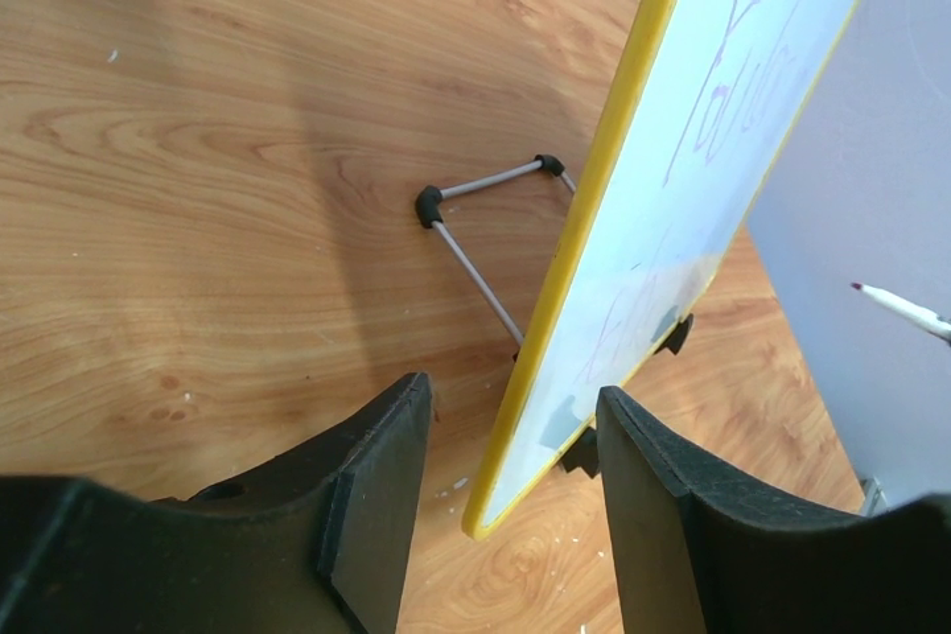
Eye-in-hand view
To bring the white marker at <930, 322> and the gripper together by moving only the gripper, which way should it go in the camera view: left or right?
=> right
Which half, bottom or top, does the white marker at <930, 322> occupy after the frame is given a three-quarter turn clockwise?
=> top
